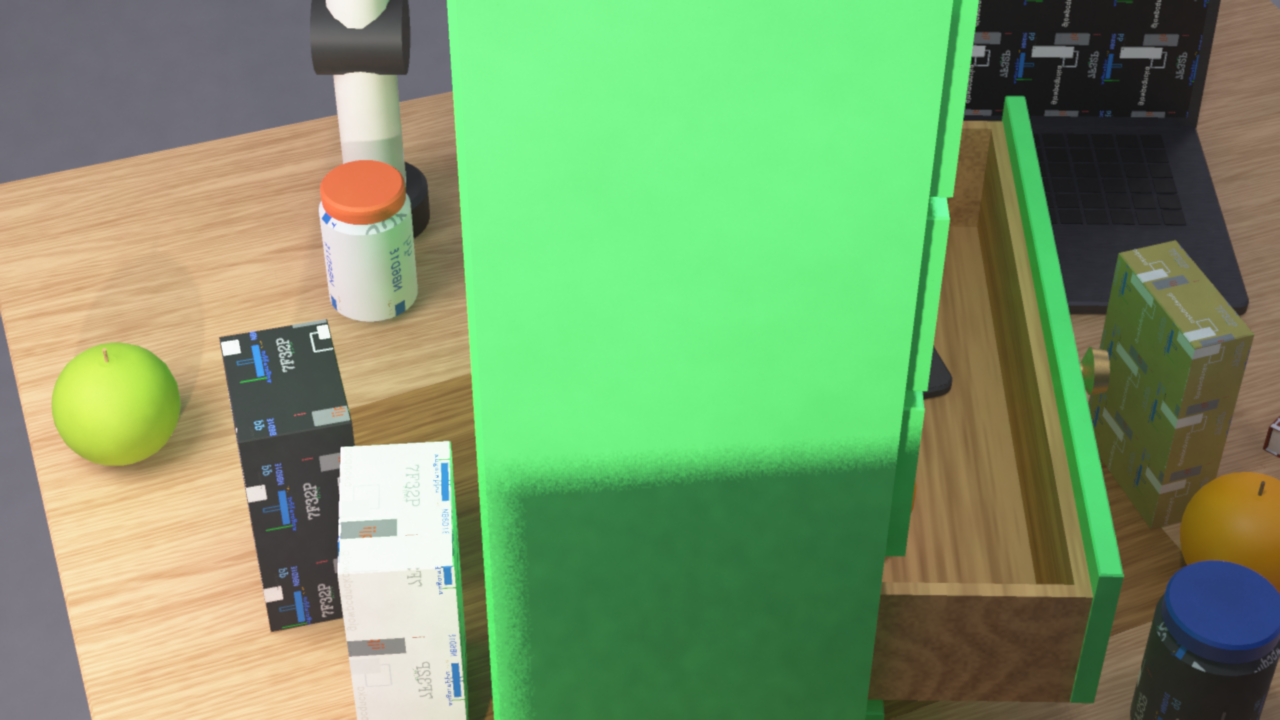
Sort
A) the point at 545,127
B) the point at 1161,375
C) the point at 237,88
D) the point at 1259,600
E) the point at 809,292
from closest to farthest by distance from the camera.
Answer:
the point at 545,127, the point at 809,292, the point at 1259,600, the point at 1161,375, the point at 237,88

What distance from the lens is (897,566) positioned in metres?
1.162

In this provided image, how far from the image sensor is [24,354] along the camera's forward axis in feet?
4.808

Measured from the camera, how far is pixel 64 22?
3461mm

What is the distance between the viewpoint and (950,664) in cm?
107.8

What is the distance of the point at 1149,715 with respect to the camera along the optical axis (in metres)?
1.200

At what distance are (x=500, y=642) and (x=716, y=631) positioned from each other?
0.107m

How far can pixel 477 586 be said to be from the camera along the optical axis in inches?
51.54

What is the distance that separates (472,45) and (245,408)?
435 millimetres

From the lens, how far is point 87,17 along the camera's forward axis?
347.3 cm

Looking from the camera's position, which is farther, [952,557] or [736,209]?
[952,557]

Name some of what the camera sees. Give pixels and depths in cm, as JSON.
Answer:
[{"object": "box", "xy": [291, 463], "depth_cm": 119.3}]

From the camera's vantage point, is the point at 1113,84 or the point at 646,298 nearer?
the point at 646,298

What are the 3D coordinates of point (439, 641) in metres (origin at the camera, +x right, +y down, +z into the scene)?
(-0.107, 0.150, 1.133)

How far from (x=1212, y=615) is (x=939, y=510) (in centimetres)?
15.8

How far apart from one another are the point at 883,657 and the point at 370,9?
23.93 inches

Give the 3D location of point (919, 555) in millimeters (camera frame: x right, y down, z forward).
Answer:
(154, 108, 1168)

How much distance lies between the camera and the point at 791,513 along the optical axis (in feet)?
3.237
